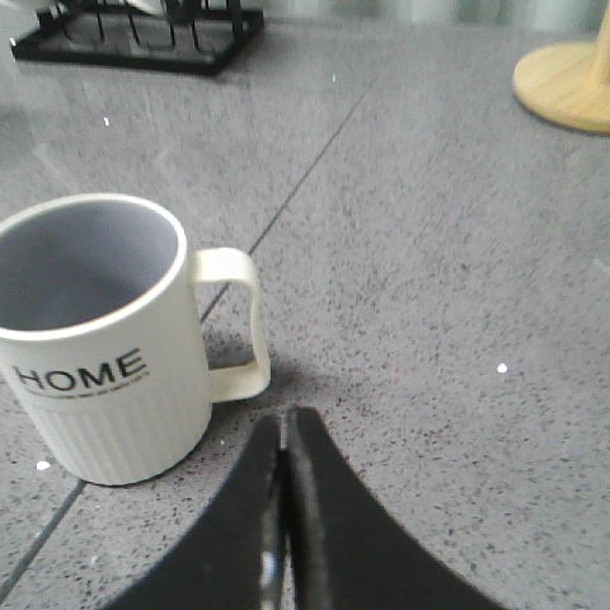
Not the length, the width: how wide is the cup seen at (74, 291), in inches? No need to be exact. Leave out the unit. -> 4
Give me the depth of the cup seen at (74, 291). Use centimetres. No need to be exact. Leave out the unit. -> 27
